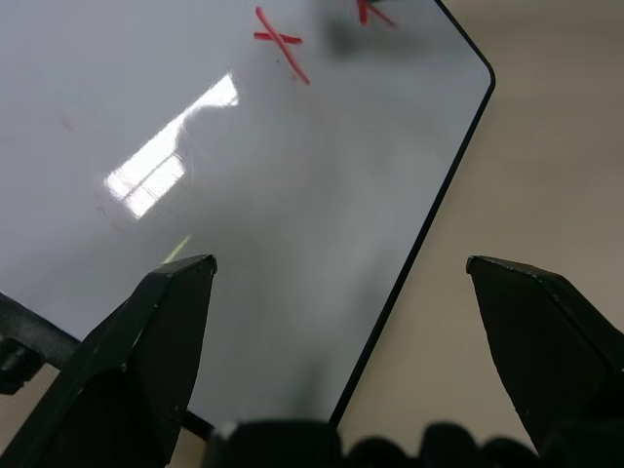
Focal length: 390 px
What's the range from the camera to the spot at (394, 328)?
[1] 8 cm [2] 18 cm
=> 2
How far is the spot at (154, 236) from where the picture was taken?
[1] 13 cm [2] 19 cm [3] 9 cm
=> 1
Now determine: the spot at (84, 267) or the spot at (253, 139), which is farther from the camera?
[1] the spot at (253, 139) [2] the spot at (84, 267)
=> 1
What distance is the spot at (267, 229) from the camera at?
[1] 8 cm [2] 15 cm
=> 2
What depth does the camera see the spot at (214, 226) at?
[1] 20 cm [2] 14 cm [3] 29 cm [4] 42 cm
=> 2
